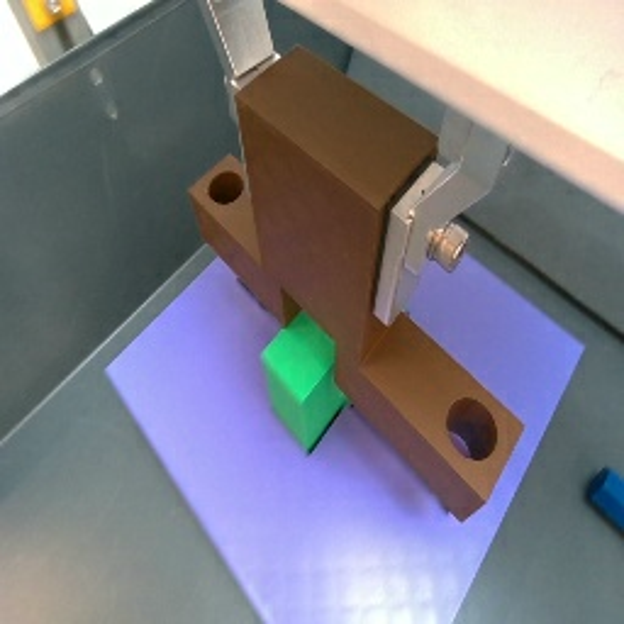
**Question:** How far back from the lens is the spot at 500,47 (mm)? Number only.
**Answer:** 64

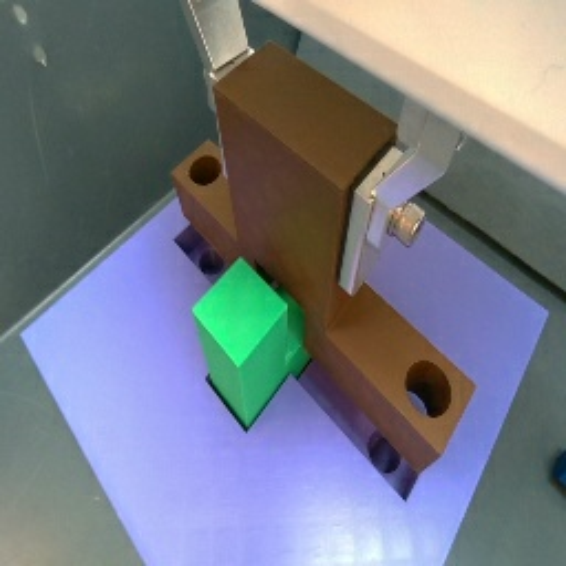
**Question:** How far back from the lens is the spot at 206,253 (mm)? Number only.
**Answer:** 258

